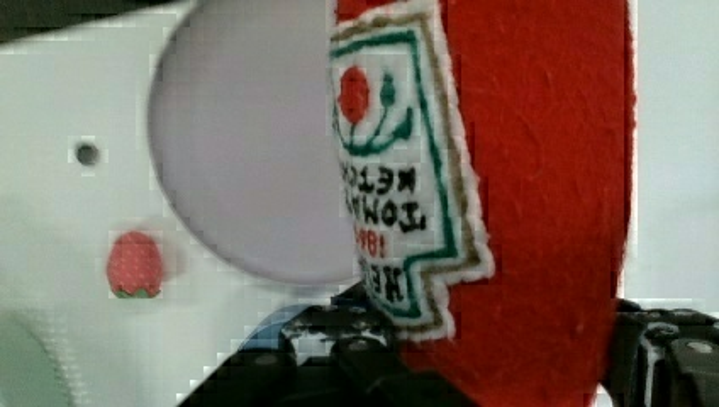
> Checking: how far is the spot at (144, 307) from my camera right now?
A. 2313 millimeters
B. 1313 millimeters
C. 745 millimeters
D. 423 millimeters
D
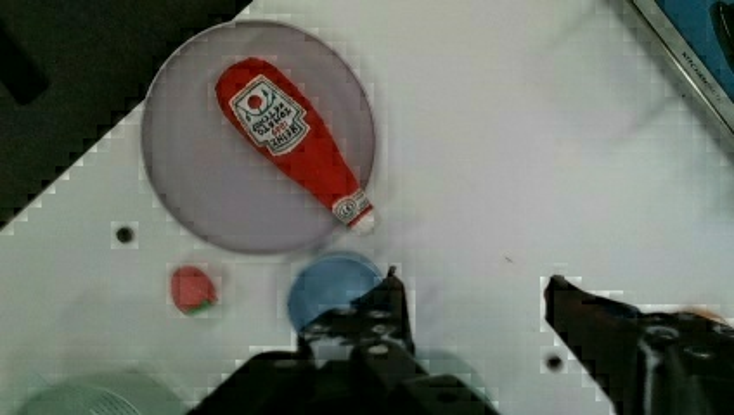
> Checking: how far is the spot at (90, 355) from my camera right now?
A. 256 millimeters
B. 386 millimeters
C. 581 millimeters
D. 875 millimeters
C
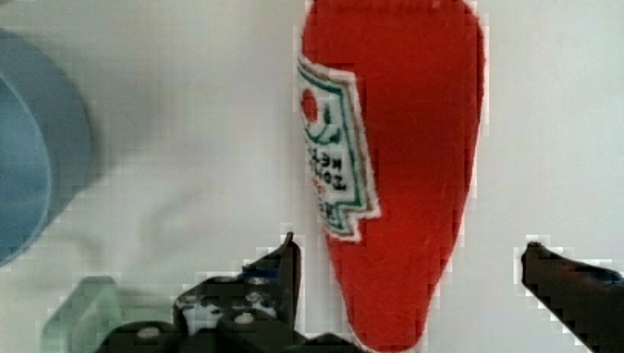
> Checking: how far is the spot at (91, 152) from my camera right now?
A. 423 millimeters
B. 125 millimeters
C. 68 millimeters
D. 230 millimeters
D
